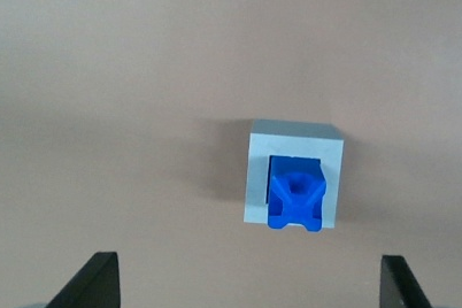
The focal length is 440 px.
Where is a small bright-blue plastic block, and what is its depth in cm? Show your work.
Location: (297, 184)
Edges: (268, 191), (323, 195)
Apparent size = √((323 - 268)² + (195 - 191)²) = 55 px
Real size ≈ 4.7 cm
Depth = focal length · real size / apparent size = 440 · 4.7 / 55 = 37.6 cm
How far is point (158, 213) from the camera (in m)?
0.510
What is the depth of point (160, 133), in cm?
49.8
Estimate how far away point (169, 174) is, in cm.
50.4
